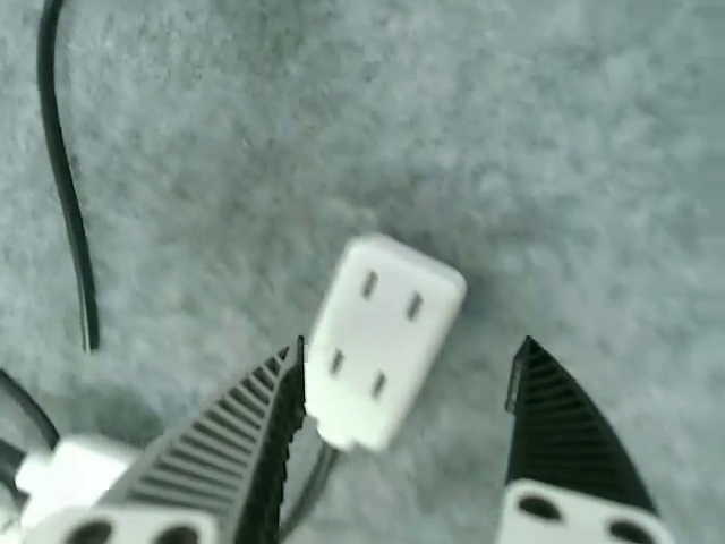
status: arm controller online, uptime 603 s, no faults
Tell me how far into the scene the spot at <105, 270> sits, measured from the camera. (in centimetres) Reply in plain English. Looks like 16.7 cm.
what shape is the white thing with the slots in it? it's a rectangle with rounded corners.
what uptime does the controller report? the controller reports an uptime of 603 s.
Range to the spot at <121, 380> in centimetres? Reply in plain English. About 16.9 cm.
Of the spot at <85, 126> and the grey carpet @ <566, 136>, which sits deeper in the scene? Reply in plain English. The spot at <85, 126>, by depth.
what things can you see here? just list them gripper fingers, white outlet blocks, dark cables, grey surface
The spot at <624, 302> — depth in centimetres? Reply in plain English. 13.2 cm.
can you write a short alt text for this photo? a robot gripper hovers over a white power outlet block on a mottled grey surface.
